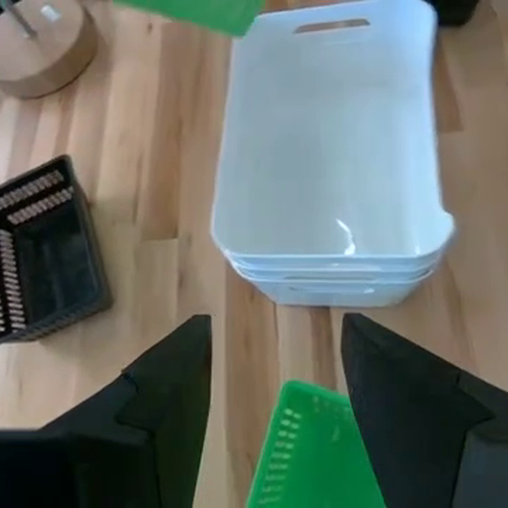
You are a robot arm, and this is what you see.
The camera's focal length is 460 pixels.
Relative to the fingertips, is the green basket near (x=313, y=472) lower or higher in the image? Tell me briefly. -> The green basket near (x=313, y=472) is lower in the image.
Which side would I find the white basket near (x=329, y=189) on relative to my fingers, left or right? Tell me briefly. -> Should be right.
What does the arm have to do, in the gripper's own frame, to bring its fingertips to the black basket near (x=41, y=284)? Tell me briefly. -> It's 8.0 in left, 4.6 in down and 12.0 in forward.
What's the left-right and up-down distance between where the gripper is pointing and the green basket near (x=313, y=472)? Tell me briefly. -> 1.6 in right and 7.7 in down, roughly.
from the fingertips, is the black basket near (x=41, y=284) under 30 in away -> Yes
